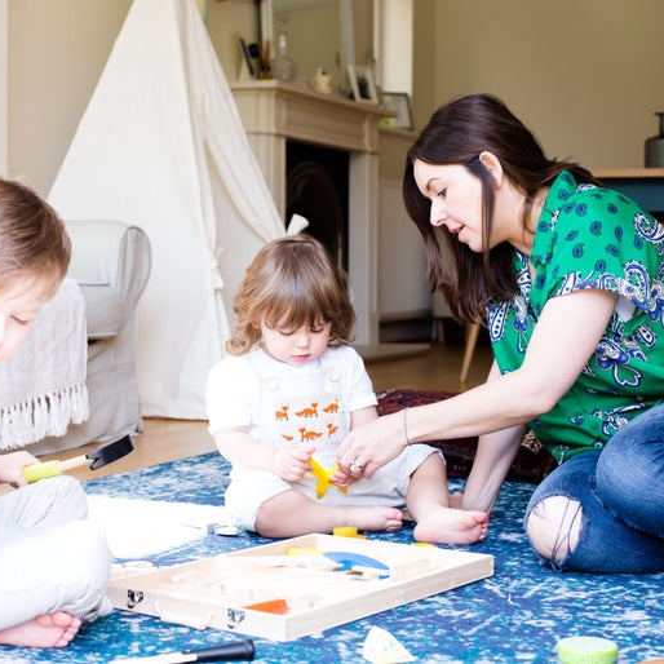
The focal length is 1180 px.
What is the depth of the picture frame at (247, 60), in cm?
462.5
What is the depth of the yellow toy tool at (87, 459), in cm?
128.6
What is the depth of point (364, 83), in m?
5.680
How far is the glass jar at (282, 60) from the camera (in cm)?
473.4
